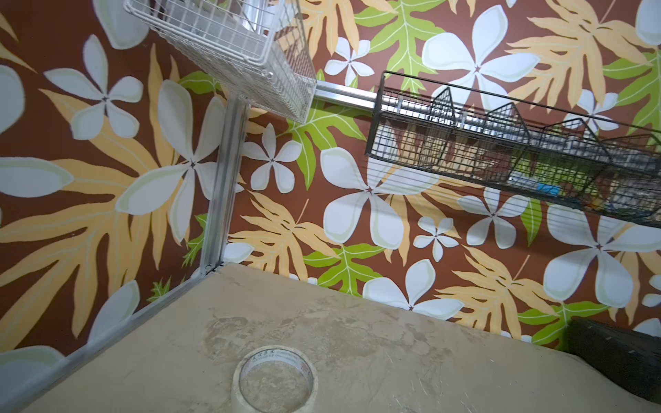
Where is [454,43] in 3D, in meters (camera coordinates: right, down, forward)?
(0.211, -0.255, 0.389)

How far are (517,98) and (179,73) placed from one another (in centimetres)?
51.7

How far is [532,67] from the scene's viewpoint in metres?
0.381

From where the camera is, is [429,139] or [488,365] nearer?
[488,365]

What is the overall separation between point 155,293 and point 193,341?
0.151 m

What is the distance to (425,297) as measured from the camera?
1.466 feet

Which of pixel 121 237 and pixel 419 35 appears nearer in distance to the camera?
pixel 121 237

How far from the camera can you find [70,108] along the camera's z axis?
0.191 m

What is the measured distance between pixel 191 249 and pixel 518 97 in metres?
0.615

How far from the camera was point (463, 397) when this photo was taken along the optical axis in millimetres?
245

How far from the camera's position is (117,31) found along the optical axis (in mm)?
211

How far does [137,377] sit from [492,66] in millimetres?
595

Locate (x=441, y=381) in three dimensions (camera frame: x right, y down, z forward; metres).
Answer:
(0.126, 0.184, 0.257)

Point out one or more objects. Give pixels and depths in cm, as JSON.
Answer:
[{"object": "tape roll", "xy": [275, 378], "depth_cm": 21.8}]

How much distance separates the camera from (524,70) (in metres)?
0.383

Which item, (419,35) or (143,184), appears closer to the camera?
(143,184)

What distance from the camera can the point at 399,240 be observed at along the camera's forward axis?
17.46 inches

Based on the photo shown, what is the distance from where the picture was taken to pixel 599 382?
1.090 ft
